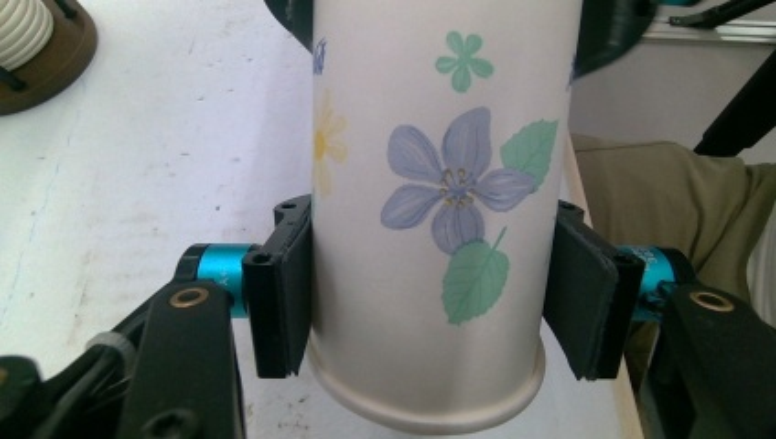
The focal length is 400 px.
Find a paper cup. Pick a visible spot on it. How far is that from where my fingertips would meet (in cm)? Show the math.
Where the fingertips would meet: at (422, 245), depth ≈ 11.4 cm
Paper cup: at (443, 72), depth ≈ 6.7 cm
Forward = object depth - fingertip depth = 6.7 - 11.4 = -4.7 cm
Right of the fingertips ≈ 0.0 cm
Down from the fingertips ≈ -3.2 cm
Total distance = sqrt(forward^2 + right^2 + down^2) = sqrt((-4.7)^2 + 0.0^2 + (-3.2)^2) = 5.7 cm
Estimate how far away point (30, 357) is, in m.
0.193
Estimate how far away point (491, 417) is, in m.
0.085
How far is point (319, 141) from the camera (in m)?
0.081
